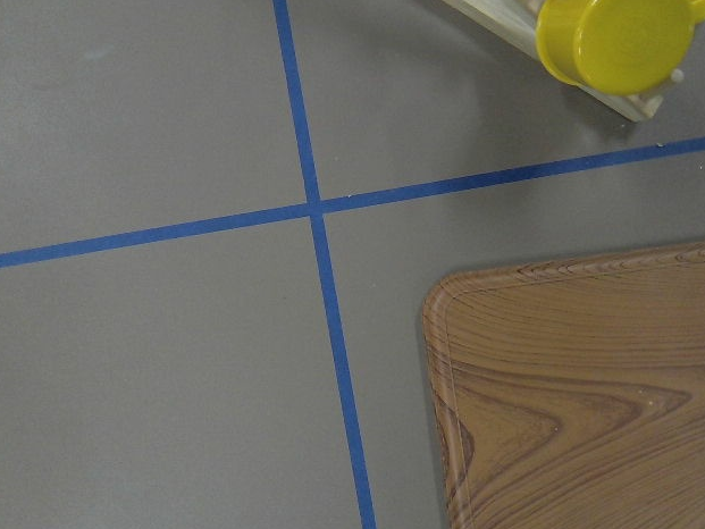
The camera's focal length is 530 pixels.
Input: In the actual world, the spot at pixel (645, 506) is how far from the spot at pixel (371, 122)?
Options: 0.34 metres | 0.69 metres
Output: 0.34 metres
Input: In the actual world, the spot at pixel (463, 310) is how far from the spot at pixel (637, 219)?
Options: 0.15 metres | 0.10 metres | 0.06 metres
Output: 0.15 metres
Input: In the actual world, the spot at pixel (206, 51) is how far from the spot at pixel (416, 184)?
Options: 0.19 metres | 0.12 metres | 0.29 metres
Output: 0.19 metres
Input: Estimate depth: the spot at pixel (371, 122).
Options: 0.27 metres | 0.81 metres | 0.39 metres | 0.57 metres
Output: 0.39 metres
Input: the depth at the spot at pixel (463, 310)?
Options: 0.38 metres | 0.82 metres | 1.80 metres
Output: 0.38 metres
Input: At what distance from the camera does the spot at pixel (206, 51) appear?
Options: 0.18 metres | 0.85 metres | 0.39 metres
Output: 0.39 metres
